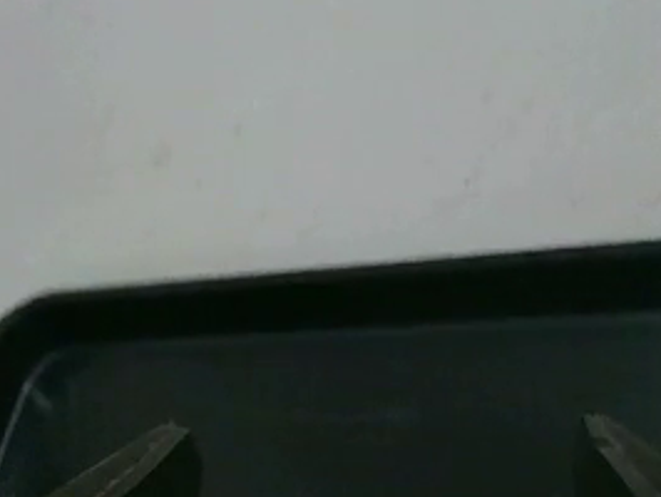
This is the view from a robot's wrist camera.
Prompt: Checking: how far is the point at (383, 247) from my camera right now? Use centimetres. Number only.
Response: 40.4

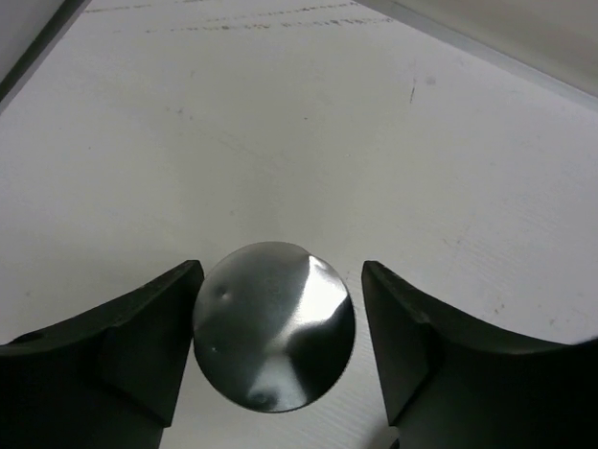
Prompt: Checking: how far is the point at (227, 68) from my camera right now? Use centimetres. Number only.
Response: 32.0

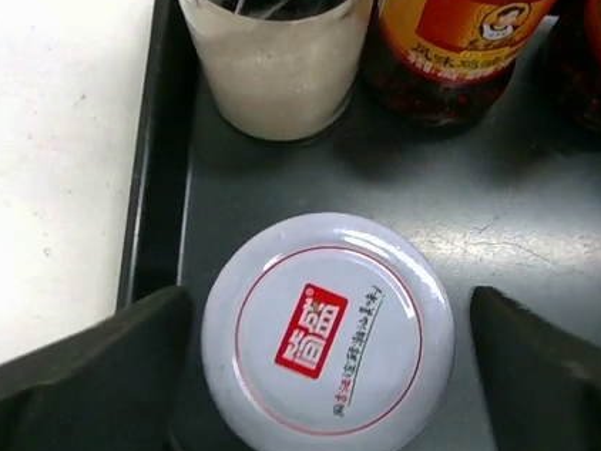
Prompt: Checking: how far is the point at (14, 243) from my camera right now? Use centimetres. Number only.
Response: 23.5

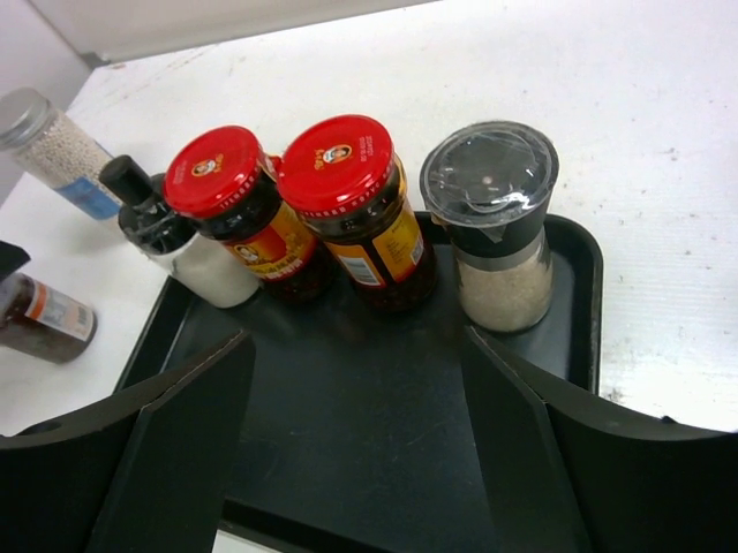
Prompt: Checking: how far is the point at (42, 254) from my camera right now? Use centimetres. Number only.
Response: 51.5

